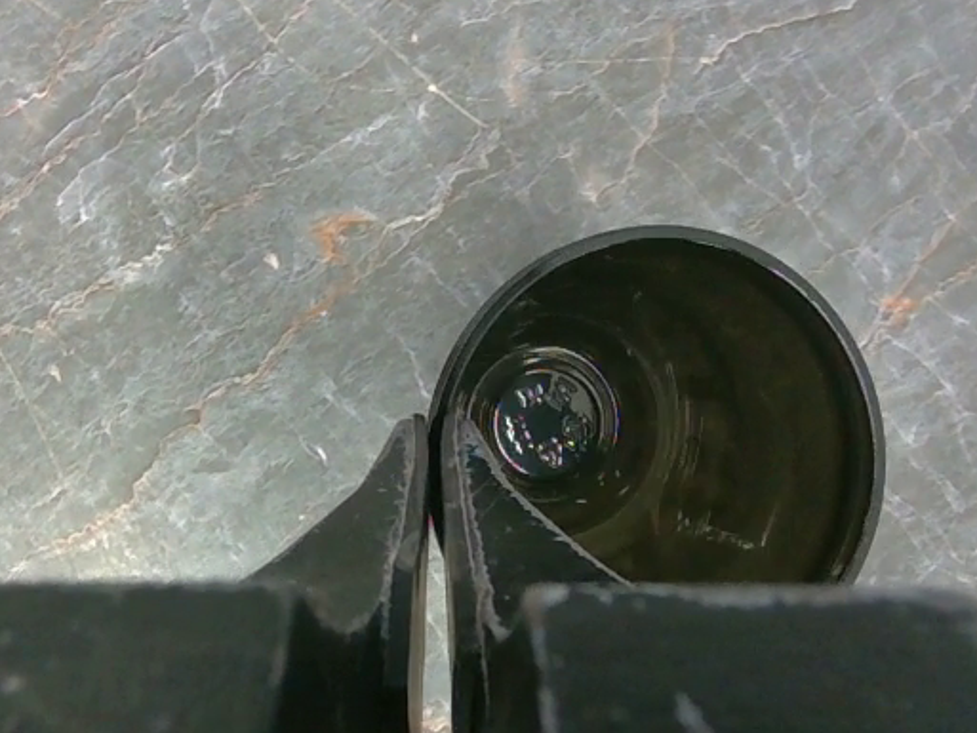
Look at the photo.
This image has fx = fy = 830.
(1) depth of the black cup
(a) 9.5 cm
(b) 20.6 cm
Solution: (b)
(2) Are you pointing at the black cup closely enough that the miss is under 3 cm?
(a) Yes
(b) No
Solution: (b)
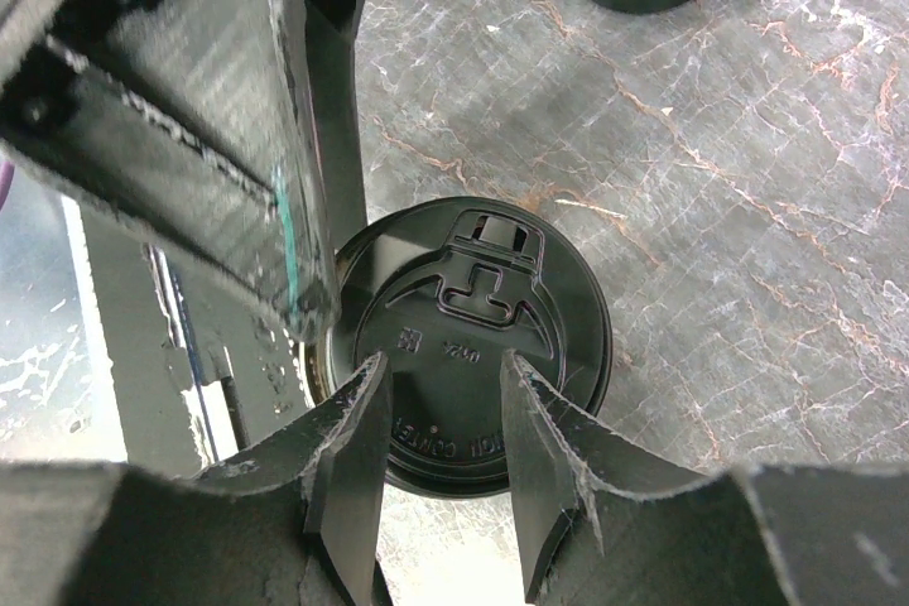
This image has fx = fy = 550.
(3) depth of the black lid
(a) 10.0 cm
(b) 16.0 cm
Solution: (b)
